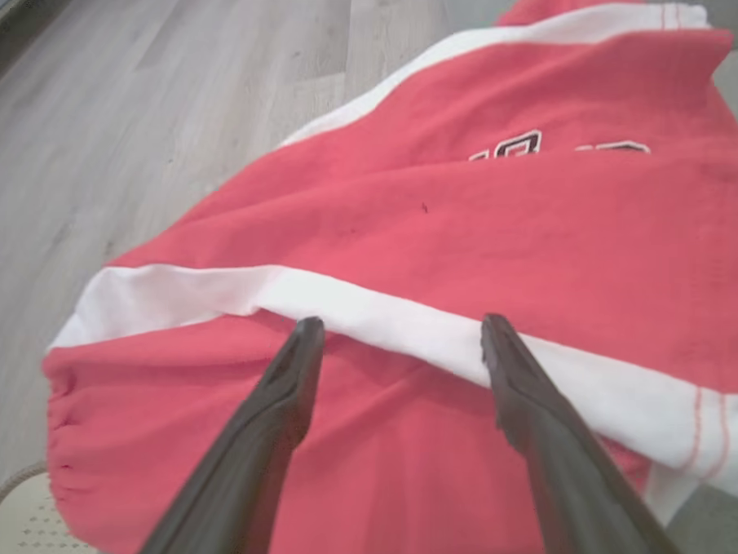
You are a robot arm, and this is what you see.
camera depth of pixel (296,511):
4.6 inches
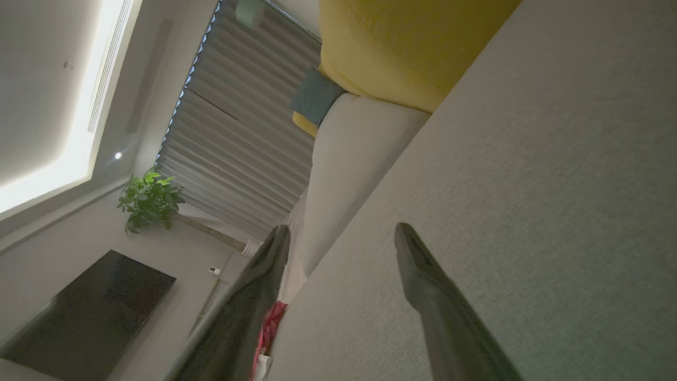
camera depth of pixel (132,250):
113.2 inches
